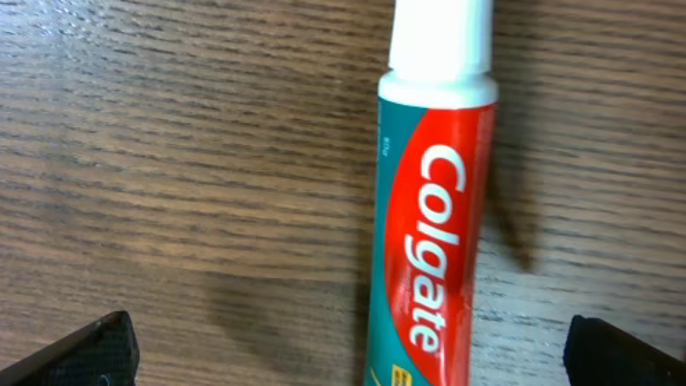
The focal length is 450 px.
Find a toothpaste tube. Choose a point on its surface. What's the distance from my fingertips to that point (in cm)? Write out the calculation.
Where the fingertips would meet: at (361, 336), depth ≈ 9.5 cm
Toothpaste tube: at (439, 92), depth ≈ 7.6 cm
Ahead = object depth − fingertip depth = 7.6 − 9.5 = -1.9 cm
Right of the fingertips ≈ 1.3 cm
Down from the fingertips ≈ -4.8 cm
Distance = √(ahead² + right² + down²) = √((-1.9)² + 1.3² + (-4.8)²) = 5.3 cm
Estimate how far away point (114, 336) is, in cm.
8.5
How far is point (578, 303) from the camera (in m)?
0.113
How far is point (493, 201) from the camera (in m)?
0.104
